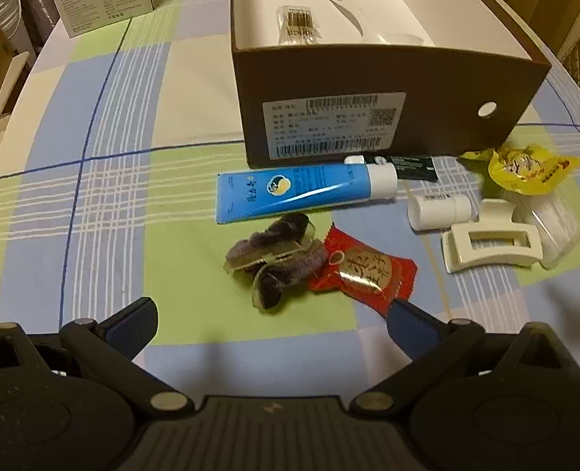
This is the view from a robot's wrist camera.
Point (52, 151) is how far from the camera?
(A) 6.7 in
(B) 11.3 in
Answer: B
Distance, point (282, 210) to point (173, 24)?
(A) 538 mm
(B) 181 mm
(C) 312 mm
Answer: C
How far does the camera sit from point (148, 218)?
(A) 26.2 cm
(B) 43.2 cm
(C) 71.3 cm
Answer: A
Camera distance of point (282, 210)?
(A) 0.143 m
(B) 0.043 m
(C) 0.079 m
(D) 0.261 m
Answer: D
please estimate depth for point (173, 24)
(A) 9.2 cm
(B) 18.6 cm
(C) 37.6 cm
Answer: C
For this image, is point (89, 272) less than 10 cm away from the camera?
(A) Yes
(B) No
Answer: B
